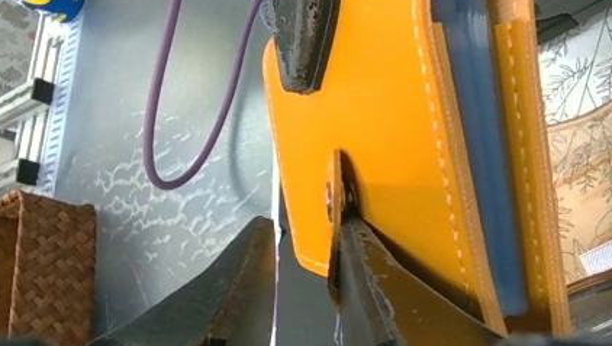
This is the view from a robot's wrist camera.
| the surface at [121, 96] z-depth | 674 mm |
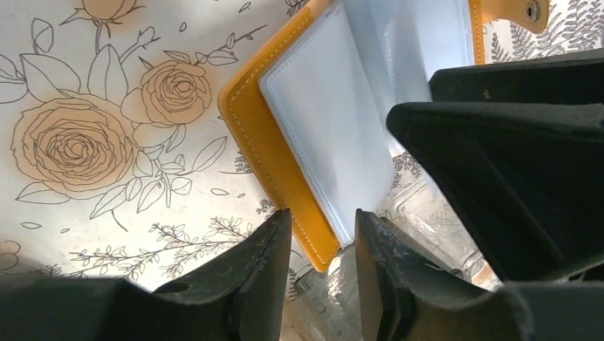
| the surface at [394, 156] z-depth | 206 mm |
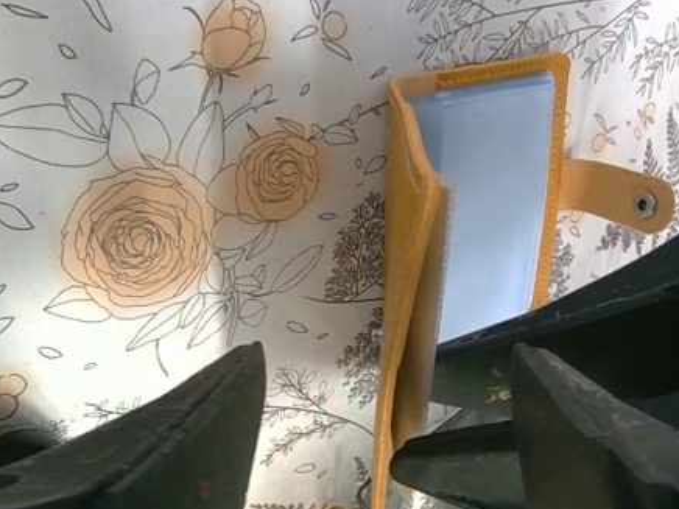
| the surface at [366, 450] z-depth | 256 mm |
